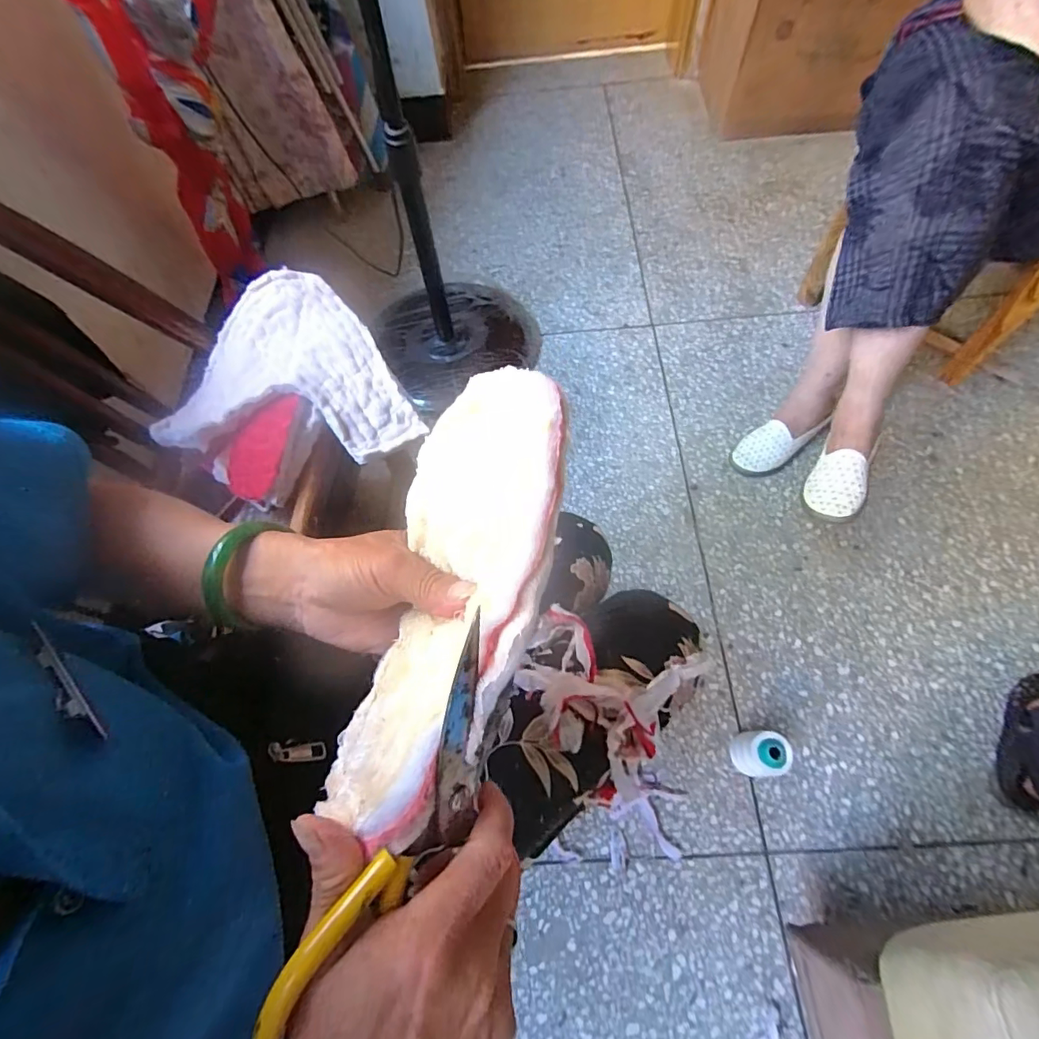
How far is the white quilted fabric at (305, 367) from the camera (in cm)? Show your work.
Edge pixels: (234, 304), (426, 435)
True size ≈ 31.0 cm
Size in pixels = √((426 - 234)² + (435 - 304)²) = 232 px
Focal length ≈ 500 px
Depth = focal length · true size / size in pixels = 500 · 31.0 / 232 = 66.8 cm
